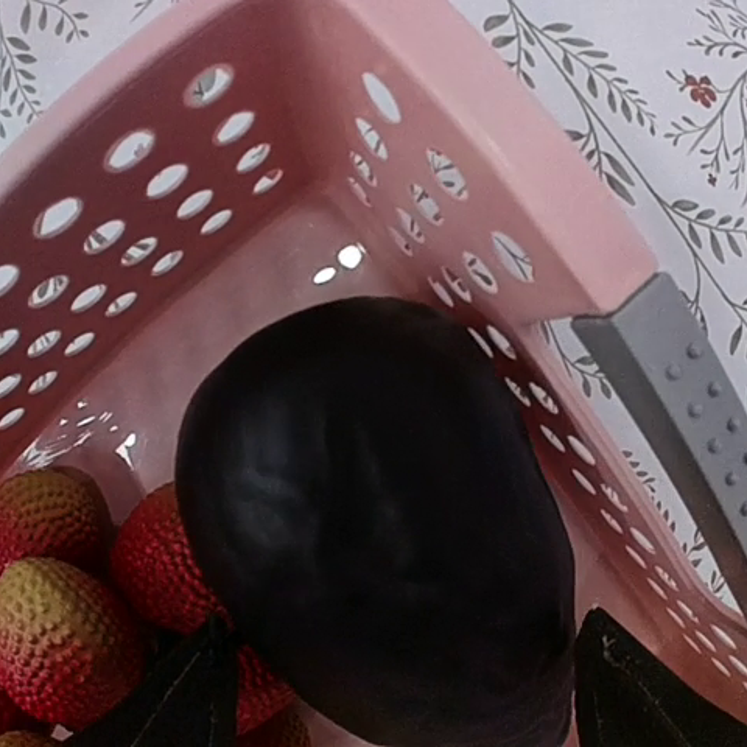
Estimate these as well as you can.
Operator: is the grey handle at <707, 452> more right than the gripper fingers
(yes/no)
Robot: yes
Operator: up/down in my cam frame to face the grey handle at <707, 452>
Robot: up
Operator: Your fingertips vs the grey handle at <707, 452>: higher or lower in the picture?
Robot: lower
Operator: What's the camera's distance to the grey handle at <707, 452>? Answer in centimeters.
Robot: 6.3
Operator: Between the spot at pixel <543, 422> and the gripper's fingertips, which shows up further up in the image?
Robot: the spot at pixel <543, 422>
